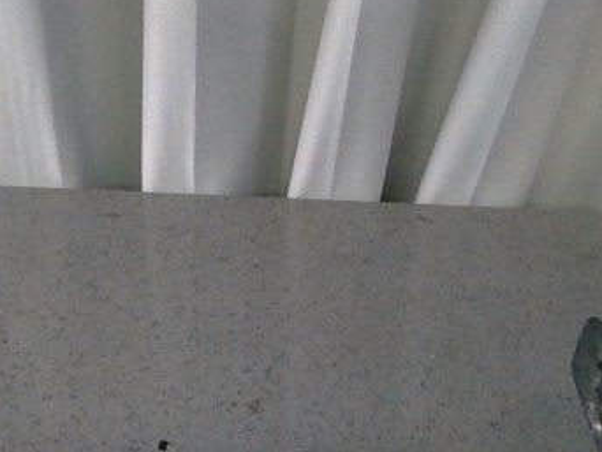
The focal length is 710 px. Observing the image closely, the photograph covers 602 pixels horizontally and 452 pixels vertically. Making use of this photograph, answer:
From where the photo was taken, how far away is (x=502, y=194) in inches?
26.93

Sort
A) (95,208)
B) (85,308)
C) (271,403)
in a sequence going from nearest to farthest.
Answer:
(271,403)
(85,308)
(95,208)

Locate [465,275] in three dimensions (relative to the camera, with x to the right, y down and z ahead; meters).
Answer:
(0.131, 0.039, 0.593)

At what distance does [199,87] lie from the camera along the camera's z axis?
0.574m

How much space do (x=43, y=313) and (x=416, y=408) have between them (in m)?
0.269

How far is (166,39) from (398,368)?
0.303 m

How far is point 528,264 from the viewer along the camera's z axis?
0.614 meters

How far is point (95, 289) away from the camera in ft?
1.737

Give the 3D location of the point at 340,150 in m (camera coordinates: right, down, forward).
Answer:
(0.034, -0.067, 0.631)

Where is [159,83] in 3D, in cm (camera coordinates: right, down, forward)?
(-11.8, -11.9, 57.4)

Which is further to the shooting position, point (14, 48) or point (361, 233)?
point (361, 233)

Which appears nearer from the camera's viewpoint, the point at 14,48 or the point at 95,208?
the point at 14,48

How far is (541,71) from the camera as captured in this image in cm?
60.3

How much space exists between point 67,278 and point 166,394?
0.144 meters

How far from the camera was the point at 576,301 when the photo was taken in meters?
0.578

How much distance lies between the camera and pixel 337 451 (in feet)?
1.419

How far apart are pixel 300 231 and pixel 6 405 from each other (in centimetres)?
28.9

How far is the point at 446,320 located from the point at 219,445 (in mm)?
205

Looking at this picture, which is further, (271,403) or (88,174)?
(88,174)

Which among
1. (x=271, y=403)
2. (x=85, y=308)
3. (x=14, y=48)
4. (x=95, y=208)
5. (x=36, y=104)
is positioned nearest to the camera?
(x=271, y=403)

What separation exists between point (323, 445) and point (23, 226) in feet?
1.065

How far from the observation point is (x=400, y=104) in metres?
0.638

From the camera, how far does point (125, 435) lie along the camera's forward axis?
0.422m
